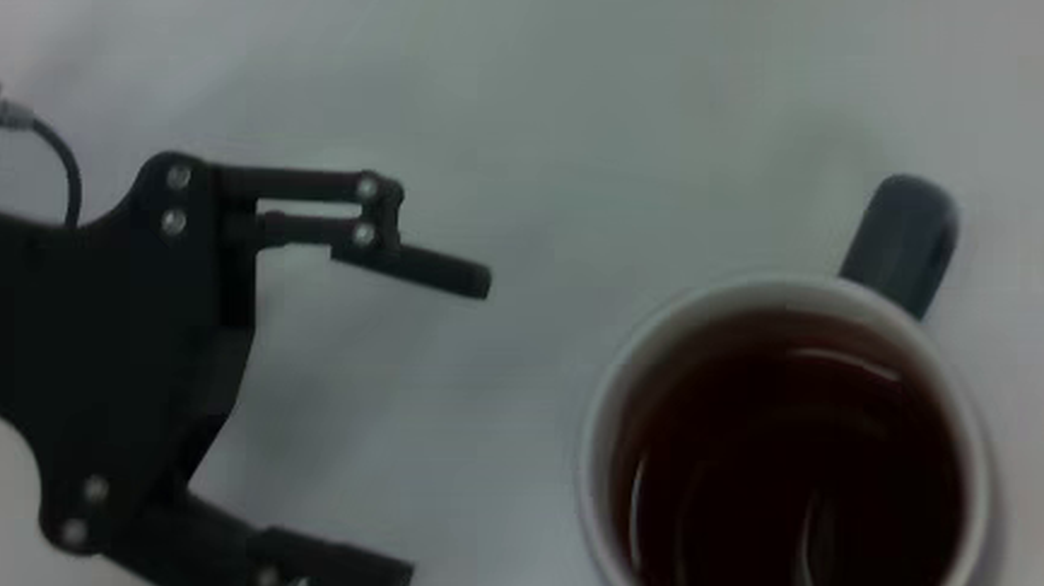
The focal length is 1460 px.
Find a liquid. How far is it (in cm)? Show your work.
Position in the image: (787, 411)
Edges: (632, 567), (938, 414)
Apparent size = sqrt((938 - 632)**2 + (567 - 414)**2) = 342 px
True size ~ 8.4 cm
Distance = focal length * true size / apparent size = 1460 * 8.4 / 342 = 35.9 cm
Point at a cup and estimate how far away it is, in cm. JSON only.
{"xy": [883, 285], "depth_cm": 36.0}
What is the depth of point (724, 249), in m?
0.390
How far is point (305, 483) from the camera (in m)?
0.389
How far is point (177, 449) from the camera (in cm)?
30.0
